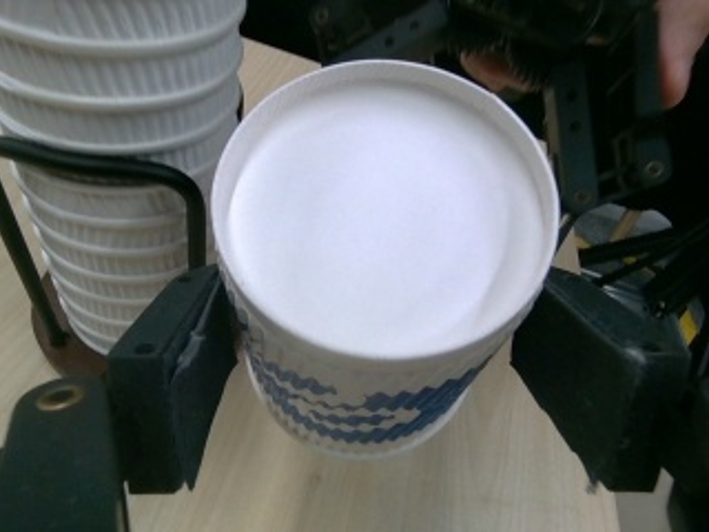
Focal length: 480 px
Q: Camera-to-spot at pixel <282, 180> range (cm)? No need to be exact.
A: 8cm.
Q: Camera-to-spot at pixel <523, 23> range (cm)? No need to be exact.
A: 16cm.
Q: Camera-to-spot at pixel <178, 428> range (cm)? No need to be exact.
A: 7cm.
Q: Camera-to-spot at pixel <264, 340> range (cm)? No need to be exact.
A: 8cm.
Q: Camera-to-spot at pixel <619, 171> range (cm)? No need to be exact.
A: 16cm.
Q: Camera-to-spot at pixel <29, 357> range (cm)? No need to be exact.
A: 22cm.
Q: Measure the straight-line distance from the spot at pixel <29, 357> to the spot at pixel <523, 23>. (in cm) No need to be exact.
A: 25cm.
